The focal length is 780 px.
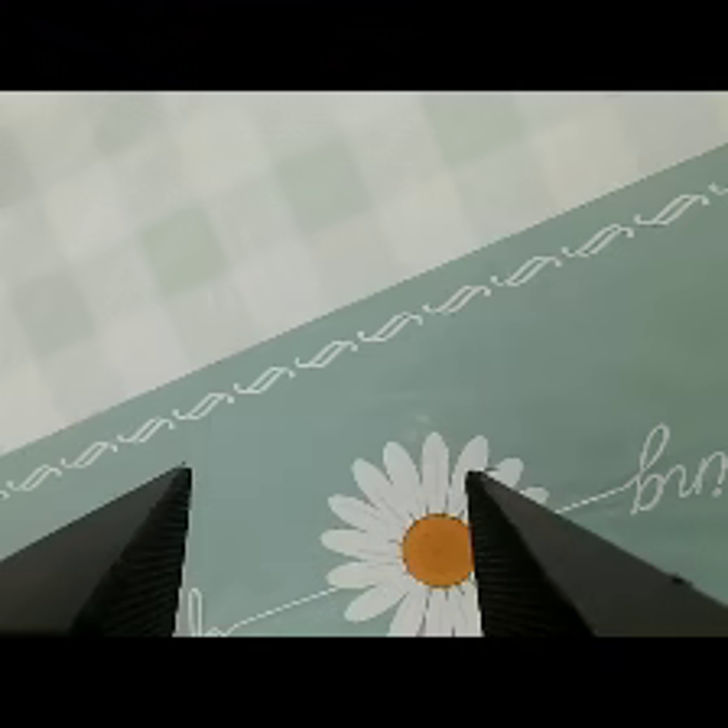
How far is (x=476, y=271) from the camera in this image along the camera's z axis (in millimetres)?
373

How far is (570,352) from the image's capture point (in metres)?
0.370

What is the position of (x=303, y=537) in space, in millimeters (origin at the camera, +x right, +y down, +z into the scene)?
(-18, 83, 400)

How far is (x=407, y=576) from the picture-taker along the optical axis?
0.393m

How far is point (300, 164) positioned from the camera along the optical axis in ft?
1.250

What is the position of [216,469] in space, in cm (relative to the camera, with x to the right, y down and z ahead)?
(-6.4, 4.8, 40.4)

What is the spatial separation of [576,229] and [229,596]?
0.254 m

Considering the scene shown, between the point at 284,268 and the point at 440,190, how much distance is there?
0.085m

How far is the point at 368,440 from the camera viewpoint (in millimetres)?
389

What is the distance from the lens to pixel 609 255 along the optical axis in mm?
364

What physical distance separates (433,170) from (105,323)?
0.184 m

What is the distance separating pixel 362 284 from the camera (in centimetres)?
38.2

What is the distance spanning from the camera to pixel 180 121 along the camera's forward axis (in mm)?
388

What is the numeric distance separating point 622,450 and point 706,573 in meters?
0.071

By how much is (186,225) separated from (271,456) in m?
0.124

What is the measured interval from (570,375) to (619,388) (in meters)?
0.023

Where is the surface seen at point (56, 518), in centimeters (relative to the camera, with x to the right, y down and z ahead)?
(-15.3, 7.7, 42.2)

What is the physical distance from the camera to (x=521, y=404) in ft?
1.234
